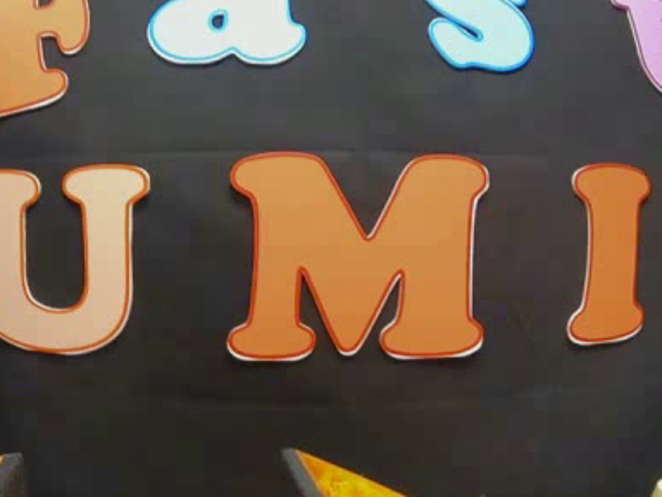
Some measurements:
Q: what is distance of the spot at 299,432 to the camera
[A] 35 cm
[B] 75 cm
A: B
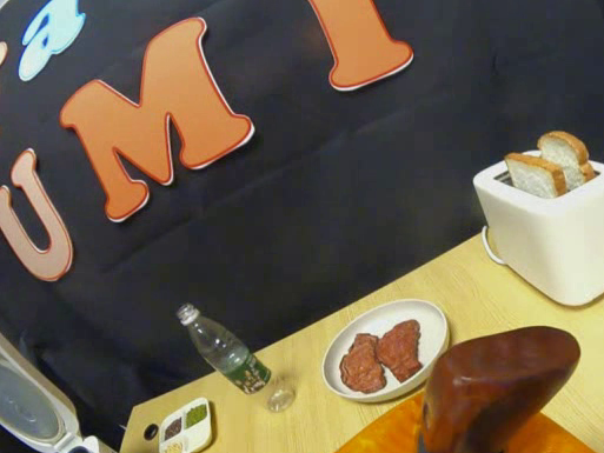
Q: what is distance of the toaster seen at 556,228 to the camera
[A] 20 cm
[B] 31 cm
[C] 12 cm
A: B
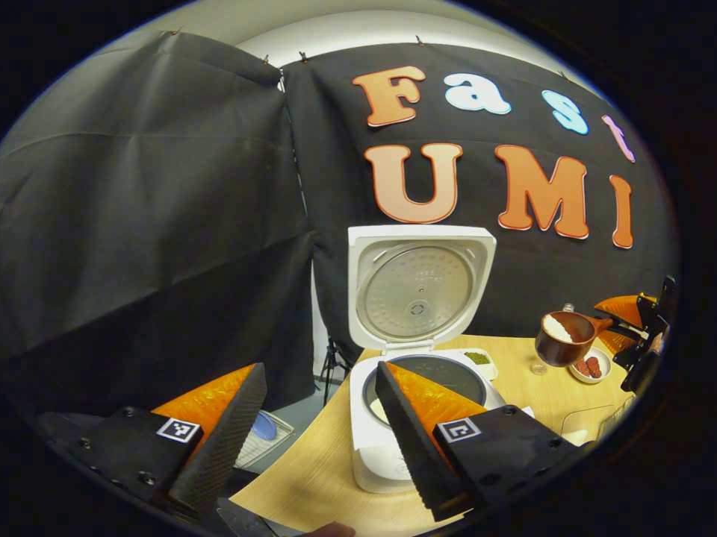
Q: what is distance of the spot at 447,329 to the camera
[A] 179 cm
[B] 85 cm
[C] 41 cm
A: C
